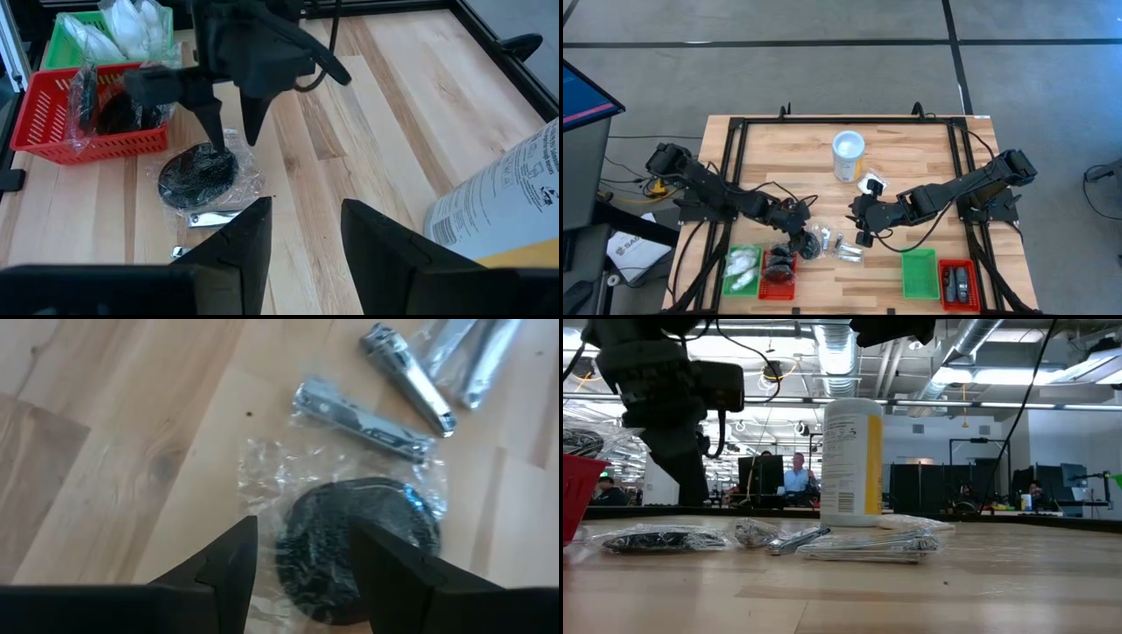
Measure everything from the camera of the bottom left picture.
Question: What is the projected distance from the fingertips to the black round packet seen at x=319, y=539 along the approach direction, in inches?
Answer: 1.2 inches

